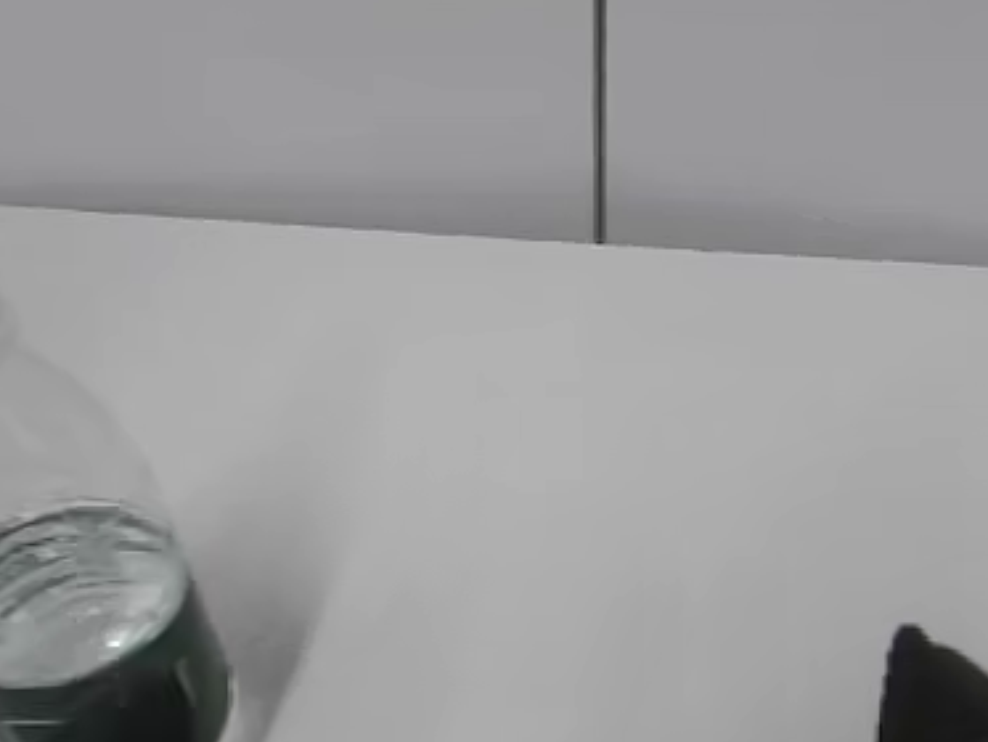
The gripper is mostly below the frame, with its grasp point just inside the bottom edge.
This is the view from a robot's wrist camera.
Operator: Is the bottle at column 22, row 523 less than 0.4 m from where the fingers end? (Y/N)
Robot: Y
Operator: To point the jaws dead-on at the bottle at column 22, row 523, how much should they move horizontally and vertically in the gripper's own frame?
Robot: 0.107 m left, 0.057 m down
